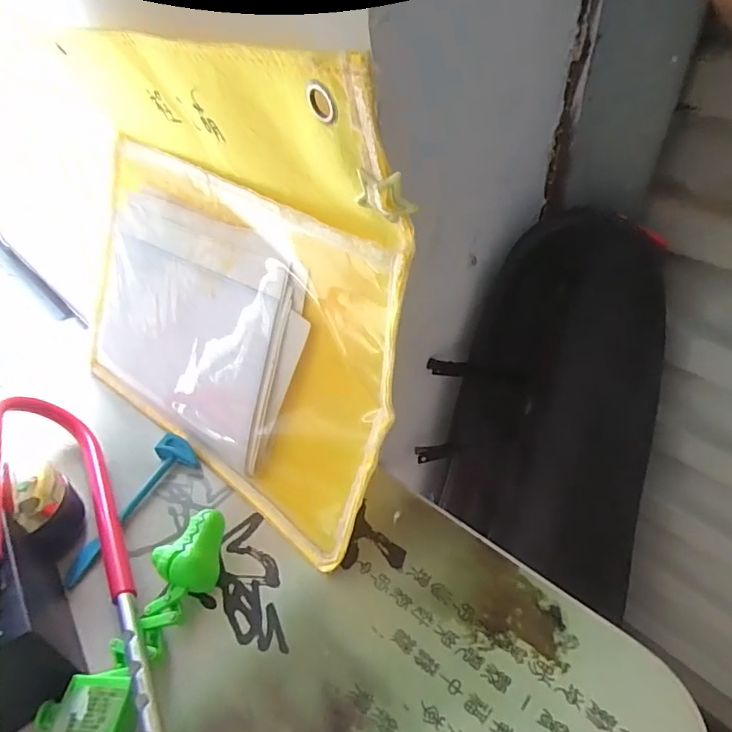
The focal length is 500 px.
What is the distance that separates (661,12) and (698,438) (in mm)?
311

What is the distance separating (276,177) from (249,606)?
256mm

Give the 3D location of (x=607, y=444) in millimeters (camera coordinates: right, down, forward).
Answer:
(191, 62, 397)

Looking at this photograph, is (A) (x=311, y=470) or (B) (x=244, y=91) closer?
(B) (x=244, y=91)

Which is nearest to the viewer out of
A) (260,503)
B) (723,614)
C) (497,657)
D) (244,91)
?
(244,91)

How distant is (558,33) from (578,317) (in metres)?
0.176

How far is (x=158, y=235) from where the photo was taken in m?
0.403

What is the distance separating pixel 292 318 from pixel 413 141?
12.8 centimetres

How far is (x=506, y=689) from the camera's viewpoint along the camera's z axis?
26.8 centimetres

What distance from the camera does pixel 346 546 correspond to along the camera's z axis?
1.011 feet

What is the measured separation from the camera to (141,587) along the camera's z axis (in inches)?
11.97

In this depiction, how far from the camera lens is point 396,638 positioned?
11.43 inches

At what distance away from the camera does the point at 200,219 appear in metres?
0.362

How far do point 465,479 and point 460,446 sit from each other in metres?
0.034

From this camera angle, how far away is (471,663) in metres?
0.278

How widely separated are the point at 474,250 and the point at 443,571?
20.8 centimetres

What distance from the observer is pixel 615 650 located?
0.278 meters

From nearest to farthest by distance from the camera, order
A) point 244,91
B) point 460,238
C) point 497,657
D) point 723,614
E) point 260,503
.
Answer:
point 244,91 → point 497,657 → point 460,238 → point 260,503 → point 723,614

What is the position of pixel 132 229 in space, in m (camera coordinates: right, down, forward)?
(-0.199, -0.116, 0.427)

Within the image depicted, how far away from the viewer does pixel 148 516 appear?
35.6cm

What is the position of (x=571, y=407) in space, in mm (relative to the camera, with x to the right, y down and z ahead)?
(158, 32, 384)

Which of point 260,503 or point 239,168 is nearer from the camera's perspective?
point 239,168

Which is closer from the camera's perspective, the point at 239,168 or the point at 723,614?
the point at 239,168
